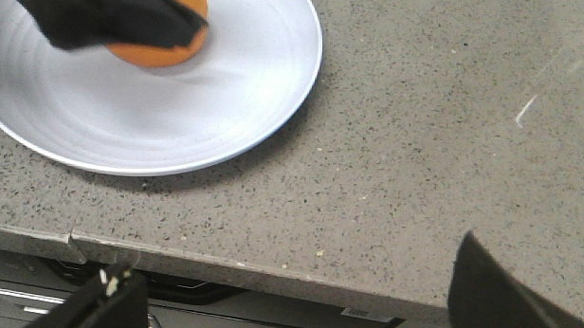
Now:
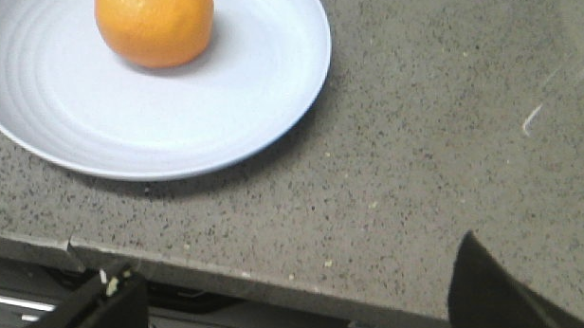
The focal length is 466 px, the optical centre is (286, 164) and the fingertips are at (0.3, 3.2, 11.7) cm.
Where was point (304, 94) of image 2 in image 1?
[296, 91]
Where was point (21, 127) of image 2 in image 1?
[21, 125]
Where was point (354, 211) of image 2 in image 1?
[344, 204]
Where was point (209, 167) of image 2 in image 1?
[203, 162]
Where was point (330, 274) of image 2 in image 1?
[322, 263]
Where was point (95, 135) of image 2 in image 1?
[94, 132]
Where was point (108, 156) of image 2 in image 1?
[107, 153]
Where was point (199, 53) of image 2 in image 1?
[194, 52]
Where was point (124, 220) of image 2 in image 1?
[123, 214]
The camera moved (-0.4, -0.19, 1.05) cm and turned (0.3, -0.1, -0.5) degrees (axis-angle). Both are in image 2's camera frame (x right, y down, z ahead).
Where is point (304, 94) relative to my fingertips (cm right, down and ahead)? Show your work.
In image 1: (296, 91)
Lens distortion: small
Without the rotation = (296, 91) rotated by (-0.3, 0.1, 0.5) degrees = (297, 94)
Disparity in x = 297 − 304 = -7 px, too small to triangulate
Depth ≈ 29.7 cm
Right of the camera = (x − centre x) × depth ÷ focal length = (304 − 286) × 29.7 ÷ 466 = 1.1 cm
Down from the camera = (y − centre y) × depth ÷ focal length = (94 − 164) × 29.7 ÷ 466 = -4.5 cm
From the fingertips = (right, down, depth) − fingertips = (1.1, -4.5, 29.7) − (0.3, 3.2, 11.7) = (0.8, -7.7, 18.0) cm
Is that point where the fingertips would close? no
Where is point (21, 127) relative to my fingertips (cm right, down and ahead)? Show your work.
In image 1: (21, 125)
Lens distortion: small
Without the rotation = (21, 125) rotated by (-0.3, 0.1, 0.5) degrees = (23, 125)
Disparity in x = 23 − 21 = 2 px, too small to triangulate
Depth ≈ 26.6 cm
Right of the camera = (x − centre x) × depth ÷ focal length = (21 − 286) × 26.6 ÷ 466 = -15.1 cm
Down from the camera = (y − centre y) × depth ÷ focal length = (127 − 164) × 26.6 ÷ 466 = -2.1 cm
From the fingertips = (right, down, depth) − fingertips = (-15.1, -2.1, 26.6) − (0.3, 3.2, 11.7) = (-15.4, -5.3, 14.9) cm
Is that point where the fingertips would close? no
